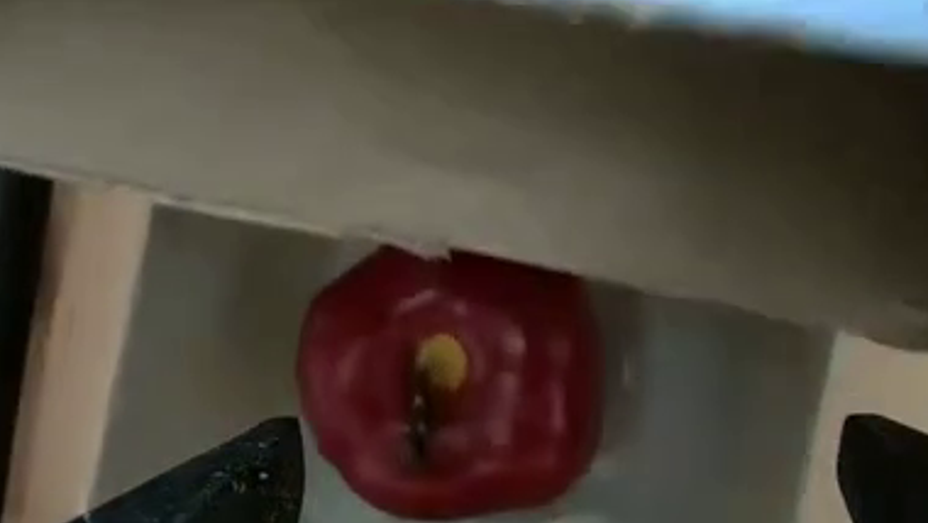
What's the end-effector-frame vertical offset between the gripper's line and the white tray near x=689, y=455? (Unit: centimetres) Down by 5.5 cm
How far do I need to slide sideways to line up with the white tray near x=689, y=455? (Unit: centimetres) Right by 4.1 cm
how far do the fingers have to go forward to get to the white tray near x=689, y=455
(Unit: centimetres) 9.5 cm
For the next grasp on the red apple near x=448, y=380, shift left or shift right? Left
